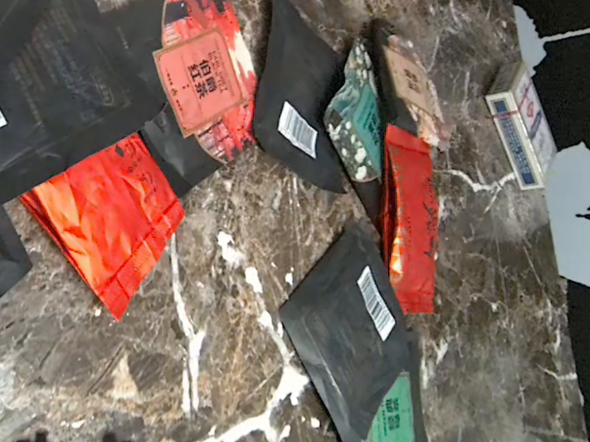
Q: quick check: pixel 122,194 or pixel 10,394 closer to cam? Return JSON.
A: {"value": "pixel 10,394"}
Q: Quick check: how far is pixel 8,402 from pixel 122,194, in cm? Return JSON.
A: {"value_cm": 7.8}
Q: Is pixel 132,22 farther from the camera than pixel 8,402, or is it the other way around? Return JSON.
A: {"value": "pixel 132,22"}
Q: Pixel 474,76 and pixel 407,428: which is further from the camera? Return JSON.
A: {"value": "pixel 474,76"}
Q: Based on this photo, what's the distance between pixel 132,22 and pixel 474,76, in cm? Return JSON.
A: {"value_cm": 38.0}
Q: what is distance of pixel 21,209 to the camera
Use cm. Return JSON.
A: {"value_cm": 17.7}
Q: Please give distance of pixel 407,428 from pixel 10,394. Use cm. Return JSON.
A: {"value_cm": 25.0}
